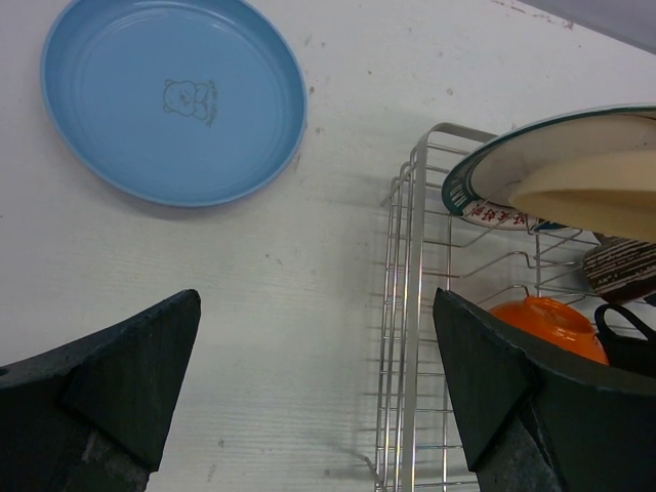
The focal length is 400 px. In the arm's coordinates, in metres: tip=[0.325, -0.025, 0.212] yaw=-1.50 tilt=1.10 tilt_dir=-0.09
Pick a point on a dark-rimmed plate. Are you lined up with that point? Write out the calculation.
Dark-rimmed plate: at (482, 170)
Going straight down, the gripper lands at: (247, 331)
Offset right in the image ≈ 0.162 m
Offset up in the image ≈ 0.122 m
Image right, in the arm's axes = (cos(yaw), sin(yaw)) = (cos(-1.50), sin(-1.50)) = (0.071, -0.997)
Image up, in the arm's axes = (-sin(yaw), cos(yaw)) = (0.997, 0.071)
Move = offset right × image right + offset up × image up = 0.162 × (0.071, -0.997) + 0.122 × (0.997, 0.071) = (0.133, -0.153) m
New position = tip + move = (0.325, -0.025) + (0.133, -0.153) = (0.458, -0.178) m
Length of the move = √(0.133² + (-0.153)²) = 0.203 m
Lined up (within 0.02 m)? 0.203 ≥ 0.02, so no
